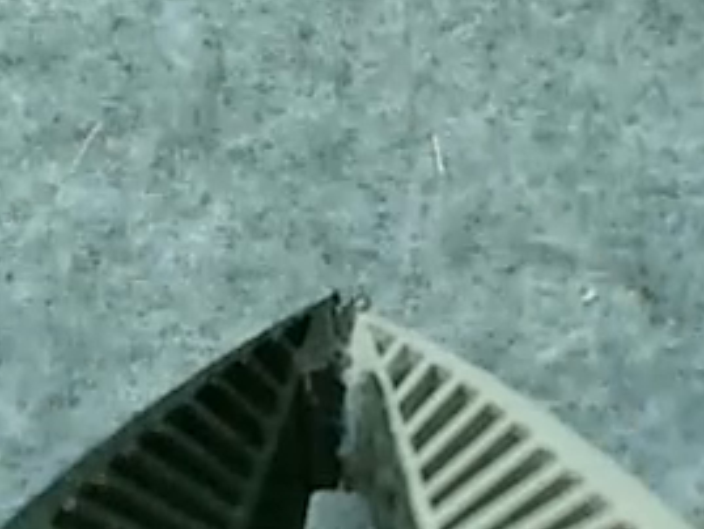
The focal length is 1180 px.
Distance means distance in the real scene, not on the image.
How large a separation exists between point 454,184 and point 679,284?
26 mm

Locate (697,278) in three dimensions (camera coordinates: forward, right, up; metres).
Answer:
(0.123, 0.036, -0.002)

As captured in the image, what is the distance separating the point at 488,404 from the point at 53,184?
56 mm

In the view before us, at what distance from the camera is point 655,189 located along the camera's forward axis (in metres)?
0.123

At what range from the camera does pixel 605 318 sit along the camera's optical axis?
125 millimetres

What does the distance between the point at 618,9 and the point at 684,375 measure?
0.039m

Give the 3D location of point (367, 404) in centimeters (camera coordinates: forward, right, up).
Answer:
(11.9, 0.2, -1.4)

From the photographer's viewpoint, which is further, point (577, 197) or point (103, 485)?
point (577, 197)

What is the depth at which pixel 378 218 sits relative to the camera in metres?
0.128

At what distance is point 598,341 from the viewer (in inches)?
4.92

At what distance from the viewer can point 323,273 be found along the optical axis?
12.9cm

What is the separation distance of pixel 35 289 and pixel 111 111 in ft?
0.070

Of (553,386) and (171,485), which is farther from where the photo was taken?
(553,386)

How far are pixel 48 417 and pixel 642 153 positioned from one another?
71 mm

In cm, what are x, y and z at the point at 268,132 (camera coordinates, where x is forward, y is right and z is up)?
(12.9, -0.9, 1.5)

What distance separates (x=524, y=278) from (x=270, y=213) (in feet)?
0.093

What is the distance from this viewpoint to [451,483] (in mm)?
103

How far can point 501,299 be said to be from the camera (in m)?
0.127

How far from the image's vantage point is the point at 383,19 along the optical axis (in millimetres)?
127

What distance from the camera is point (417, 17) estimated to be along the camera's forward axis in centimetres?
12.6
